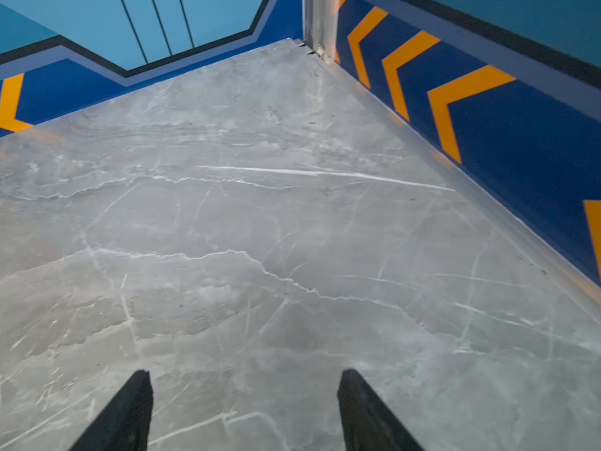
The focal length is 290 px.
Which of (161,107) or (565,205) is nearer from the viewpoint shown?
(565,205)

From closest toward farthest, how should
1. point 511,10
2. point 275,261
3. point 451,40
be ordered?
point 275,261 < point 511,10 < point 451,40

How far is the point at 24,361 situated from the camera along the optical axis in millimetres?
177

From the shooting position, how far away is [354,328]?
0.646 ft

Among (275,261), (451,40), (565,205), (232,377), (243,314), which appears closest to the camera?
(232,377)

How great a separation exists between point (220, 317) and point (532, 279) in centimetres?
20.7

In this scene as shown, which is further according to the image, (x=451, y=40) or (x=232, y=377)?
(x=451, y=40)

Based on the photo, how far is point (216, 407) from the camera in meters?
0.17

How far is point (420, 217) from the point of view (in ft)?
0.81

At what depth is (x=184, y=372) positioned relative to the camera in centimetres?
17.7

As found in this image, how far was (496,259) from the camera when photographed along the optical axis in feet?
0.74

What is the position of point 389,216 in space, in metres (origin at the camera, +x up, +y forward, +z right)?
(0.007, 0.246, 0.069)

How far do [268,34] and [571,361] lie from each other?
481 millimetres

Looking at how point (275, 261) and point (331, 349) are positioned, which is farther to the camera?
point (275, 261)

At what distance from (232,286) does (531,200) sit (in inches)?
10.63

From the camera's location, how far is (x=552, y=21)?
0.23 meters

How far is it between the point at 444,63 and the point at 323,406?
0.31 m

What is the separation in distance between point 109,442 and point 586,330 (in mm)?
249

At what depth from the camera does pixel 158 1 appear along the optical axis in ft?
1.15

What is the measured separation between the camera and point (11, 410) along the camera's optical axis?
16.0 centimetres

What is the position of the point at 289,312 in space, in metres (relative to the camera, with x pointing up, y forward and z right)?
(-0.056, 0.201, -0.009)

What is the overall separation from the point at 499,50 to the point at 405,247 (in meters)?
0.18

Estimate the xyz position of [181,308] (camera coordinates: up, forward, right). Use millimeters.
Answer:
(-57, 201, -88)
